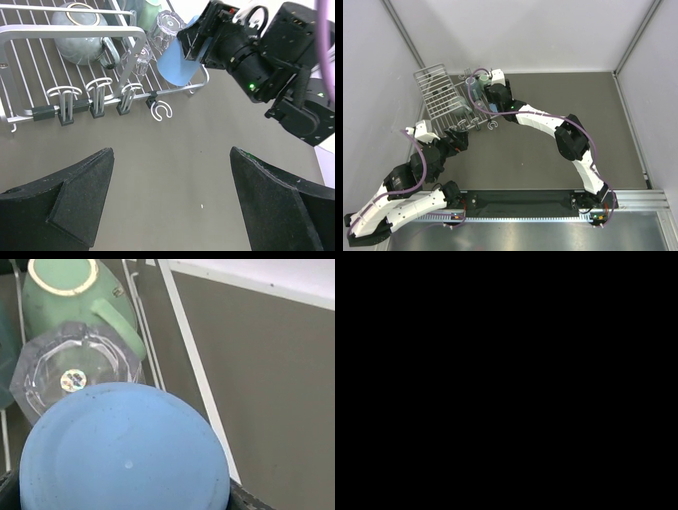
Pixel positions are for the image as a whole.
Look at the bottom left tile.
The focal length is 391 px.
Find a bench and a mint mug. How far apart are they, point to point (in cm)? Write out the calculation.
Bench: at (328, 406), depth ≈ 34.6 cm
Mint mug: at (78, 296), depth ≈ 24.8 cm
Gap across the image ≈ 22.0 cm
Depth gap = 34.6 - 24.8 = 9.8 cm
Total distance = sqrt(gap across the image^2 + depth gap^2) = sqrt(22.0^2 + 9.8^2) = 24.1 cm
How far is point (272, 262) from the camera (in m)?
0.393
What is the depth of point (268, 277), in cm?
40.5
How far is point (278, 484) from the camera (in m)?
0.316
